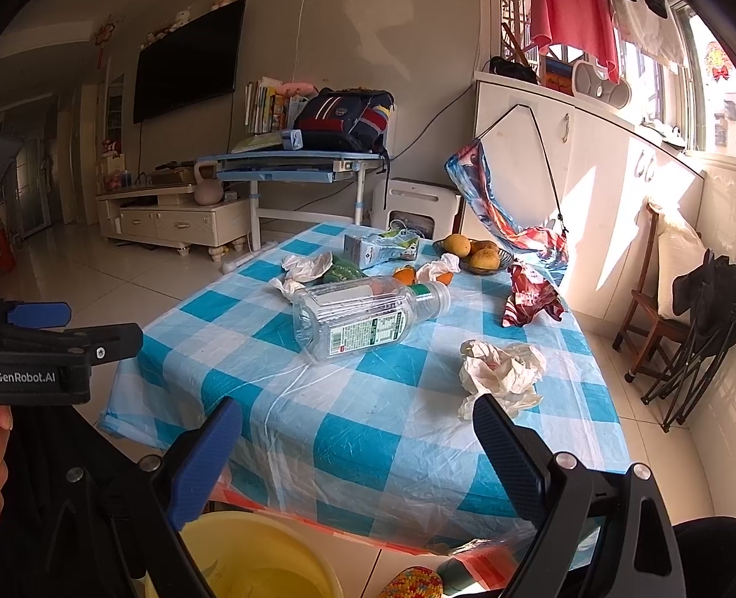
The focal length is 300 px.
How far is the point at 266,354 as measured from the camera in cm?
26.1

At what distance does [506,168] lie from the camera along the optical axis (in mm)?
1041

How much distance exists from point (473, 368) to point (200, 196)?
1.655m

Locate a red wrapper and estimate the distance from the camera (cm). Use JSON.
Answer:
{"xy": [530, 298], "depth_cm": 37.2}

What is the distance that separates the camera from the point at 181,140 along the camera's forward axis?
1.686 meters

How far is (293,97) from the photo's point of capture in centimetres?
128.1

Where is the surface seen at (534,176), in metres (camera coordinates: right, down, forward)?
(0.665, -0.495, 1.010)

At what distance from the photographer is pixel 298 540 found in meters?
0.245

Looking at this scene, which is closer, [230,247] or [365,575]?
[365,575]

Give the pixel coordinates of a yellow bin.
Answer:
(259,574)

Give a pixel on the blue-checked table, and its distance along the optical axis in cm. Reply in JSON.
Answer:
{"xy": [382, 431], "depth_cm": 19.8}

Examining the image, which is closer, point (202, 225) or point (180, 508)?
point (180, 508)

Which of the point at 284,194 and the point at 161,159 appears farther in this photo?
the point at 161,159

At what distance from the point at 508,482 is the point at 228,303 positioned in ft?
1.113

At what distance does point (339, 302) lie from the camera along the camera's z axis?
253 millimetres

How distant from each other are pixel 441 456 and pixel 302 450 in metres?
0.099

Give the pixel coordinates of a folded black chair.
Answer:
(703, 332)

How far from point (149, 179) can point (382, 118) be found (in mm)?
1980

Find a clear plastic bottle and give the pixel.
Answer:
[365,317]

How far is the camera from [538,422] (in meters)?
0.206

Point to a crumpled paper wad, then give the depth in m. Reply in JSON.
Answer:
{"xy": [501, 369], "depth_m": 0.215}

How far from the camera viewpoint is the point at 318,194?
1.566 meters

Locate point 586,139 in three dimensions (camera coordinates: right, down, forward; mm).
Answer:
(881, -657, 862)
